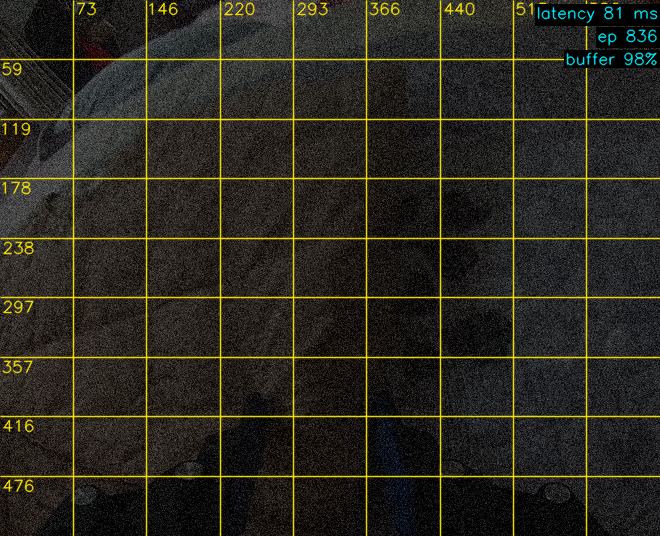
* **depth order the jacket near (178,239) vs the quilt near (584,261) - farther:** jacket
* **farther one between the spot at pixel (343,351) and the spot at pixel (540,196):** spot at pixel (540,196)
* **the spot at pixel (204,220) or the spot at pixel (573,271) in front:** spot at pixel (573,271)
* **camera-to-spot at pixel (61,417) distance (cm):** 13.6
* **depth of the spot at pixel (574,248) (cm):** 12.3
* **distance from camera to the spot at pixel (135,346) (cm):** 14.3
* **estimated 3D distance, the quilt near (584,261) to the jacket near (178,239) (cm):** 17.5
